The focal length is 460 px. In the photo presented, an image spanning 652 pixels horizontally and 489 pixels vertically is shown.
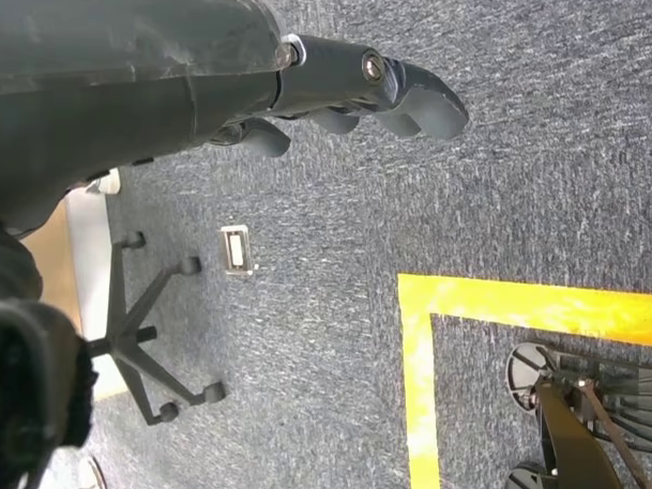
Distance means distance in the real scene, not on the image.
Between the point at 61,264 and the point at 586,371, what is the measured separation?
124.9cm

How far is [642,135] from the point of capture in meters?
0.454

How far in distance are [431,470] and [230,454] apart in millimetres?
535

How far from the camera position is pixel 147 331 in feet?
3.733

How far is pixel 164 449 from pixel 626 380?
1.142m

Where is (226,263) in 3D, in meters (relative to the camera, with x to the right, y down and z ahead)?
(-0.204, 0.039, 0.956)

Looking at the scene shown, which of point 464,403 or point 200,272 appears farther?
point 200,272

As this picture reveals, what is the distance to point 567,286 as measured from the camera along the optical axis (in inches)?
20.69

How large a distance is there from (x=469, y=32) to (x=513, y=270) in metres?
0.295

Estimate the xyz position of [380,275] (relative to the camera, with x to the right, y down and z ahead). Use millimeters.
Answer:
(83, 47, 701)

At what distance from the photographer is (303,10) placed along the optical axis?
2.336ft

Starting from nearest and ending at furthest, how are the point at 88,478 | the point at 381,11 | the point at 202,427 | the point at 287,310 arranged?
the point at 381,11 < the point at 287,310 < the point at 202,427 < the point at 88,478

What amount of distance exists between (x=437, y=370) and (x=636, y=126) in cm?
39.2

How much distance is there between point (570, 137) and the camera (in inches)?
19.60

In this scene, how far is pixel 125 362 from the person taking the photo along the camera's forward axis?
3.373 ft

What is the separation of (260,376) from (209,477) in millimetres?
374

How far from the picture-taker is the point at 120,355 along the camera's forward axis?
3.398 feet

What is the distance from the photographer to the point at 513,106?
20.93 inches

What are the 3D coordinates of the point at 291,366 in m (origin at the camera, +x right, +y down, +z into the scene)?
(-0.063, 0.227, 0.866)

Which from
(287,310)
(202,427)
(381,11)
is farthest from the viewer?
(202,427)

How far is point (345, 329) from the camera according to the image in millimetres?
766
